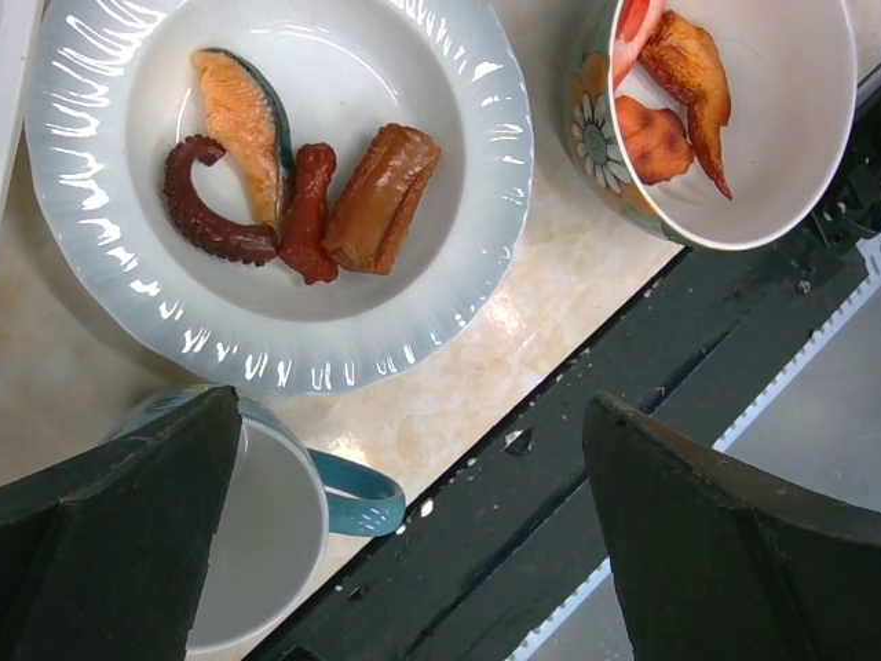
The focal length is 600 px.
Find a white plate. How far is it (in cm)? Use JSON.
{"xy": [87, 181], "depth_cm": 22.6}
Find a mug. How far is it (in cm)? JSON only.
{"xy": [267, 539], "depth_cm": 20.8}
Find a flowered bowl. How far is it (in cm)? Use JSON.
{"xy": [598, 138], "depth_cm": 26.6}
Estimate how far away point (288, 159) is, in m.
0.27
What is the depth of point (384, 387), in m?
0.31
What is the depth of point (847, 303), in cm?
41.6
